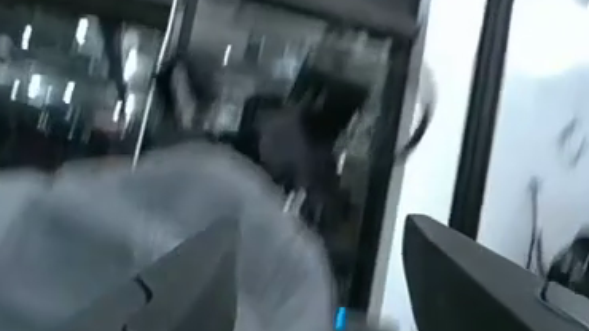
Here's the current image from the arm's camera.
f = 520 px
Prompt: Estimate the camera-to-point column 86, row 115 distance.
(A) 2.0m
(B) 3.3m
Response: B

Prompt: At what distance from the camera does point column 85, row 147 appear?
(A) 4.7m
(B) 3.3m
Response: B

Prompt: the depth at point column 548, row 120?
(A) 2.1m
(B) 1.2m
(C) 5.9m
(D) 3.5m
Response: D

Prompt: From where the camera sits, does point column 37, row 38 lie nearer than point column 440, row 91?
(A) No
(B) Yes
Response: B

